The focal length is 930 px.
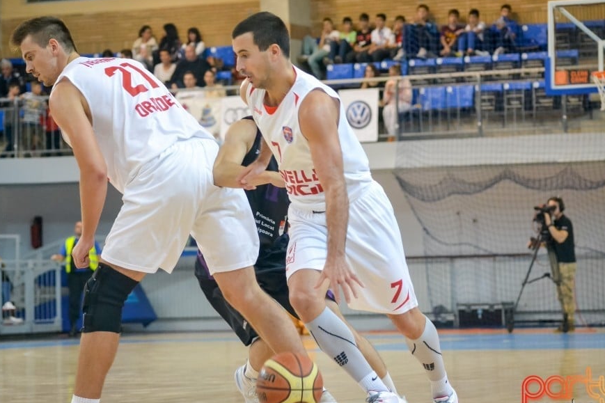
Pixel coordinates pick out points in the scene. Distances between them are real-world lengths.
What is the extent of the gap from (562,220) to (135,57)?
1065 cm

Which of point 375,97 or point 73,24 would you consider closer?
point 375,97

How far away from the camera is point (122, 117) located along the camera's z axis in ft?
15.8

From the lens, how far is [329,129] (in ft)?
14.7

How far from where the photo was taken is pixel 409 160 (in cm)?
1716

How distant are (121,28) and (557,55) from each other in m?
13.1

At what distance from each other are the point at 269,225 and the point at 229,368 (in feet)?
14.1

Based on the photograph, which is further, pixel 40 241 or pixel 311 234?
pixel 40 241

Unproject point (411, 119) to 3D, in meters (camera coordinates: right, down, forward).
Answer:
(2.04, -1.54, 17.43)

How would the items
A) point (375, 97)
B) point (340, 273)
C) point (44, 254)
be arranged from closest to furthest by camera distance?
1. point (340, 273)
2. point (375, 97)
3. point (44, 254)

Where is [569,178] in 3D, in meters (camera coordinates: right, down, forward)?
(5.04, -0.43, 17.63)

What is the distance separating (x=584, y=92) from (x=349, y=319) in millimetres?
6918

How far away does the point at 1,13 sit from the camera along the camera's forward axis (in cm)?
2443

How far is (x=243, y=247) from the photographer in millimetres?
4909

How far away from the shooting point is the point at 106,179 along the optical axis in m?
4.60

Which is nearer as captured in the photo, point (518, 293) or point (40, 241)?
point (518, 293)

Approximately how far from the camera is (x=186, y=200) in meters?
4.76

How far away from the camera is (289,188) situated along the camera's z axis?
4.86m

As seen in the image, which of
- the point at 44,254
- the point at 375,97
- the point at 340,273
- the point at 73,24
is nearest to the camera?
the point at 340,273

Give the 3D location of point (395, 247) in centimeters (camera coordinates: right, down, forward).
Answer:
(48, 24, 484)

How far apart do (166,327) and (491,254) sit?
6.82m

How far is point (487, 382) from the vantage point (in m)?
7.67

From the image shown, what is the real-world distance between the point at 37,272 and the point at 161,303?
9.29ft
